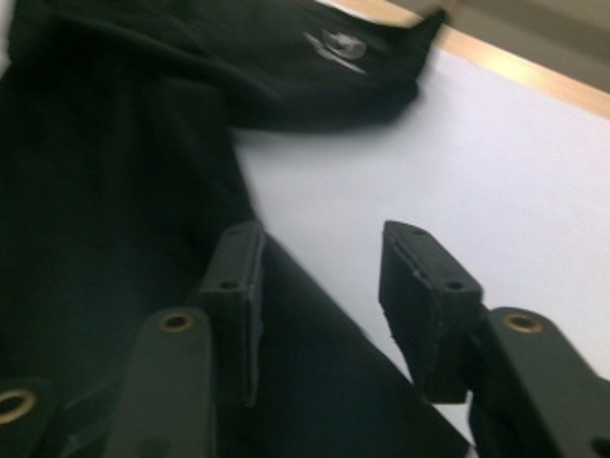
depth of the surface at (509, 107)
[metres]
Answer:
0.304
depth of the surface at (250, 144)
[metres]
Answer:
0.225
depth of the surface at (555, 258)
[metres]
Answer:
0.217
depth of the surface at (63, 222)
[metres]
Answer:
0.163
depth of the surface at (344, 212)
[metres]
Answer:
0.207
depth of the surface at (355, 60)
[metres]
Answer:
0.267
